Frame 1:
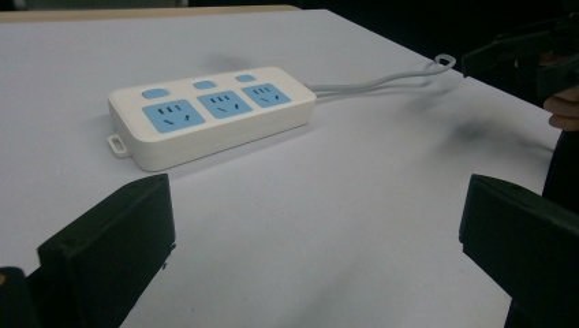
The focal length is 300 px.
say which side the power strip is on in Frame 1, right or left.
left
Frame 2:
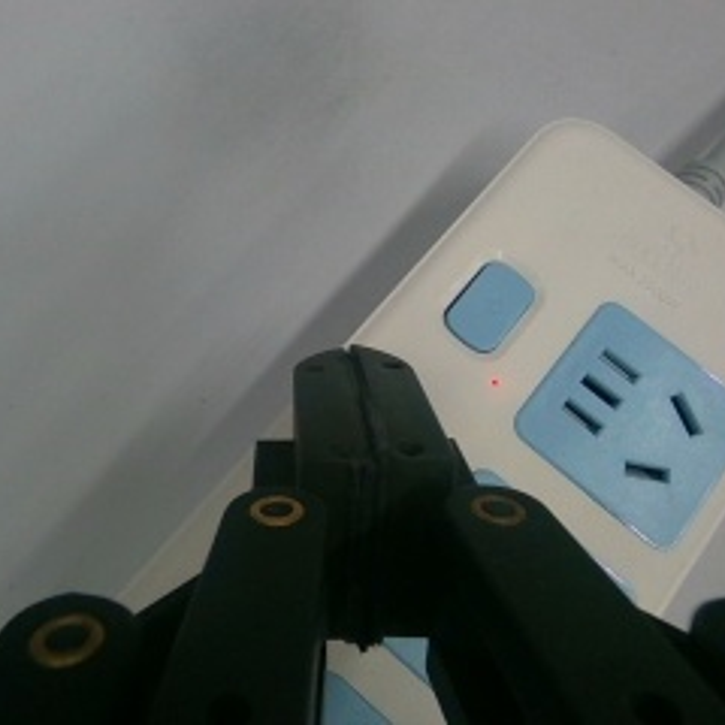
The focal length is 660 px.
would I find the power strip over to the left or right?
right
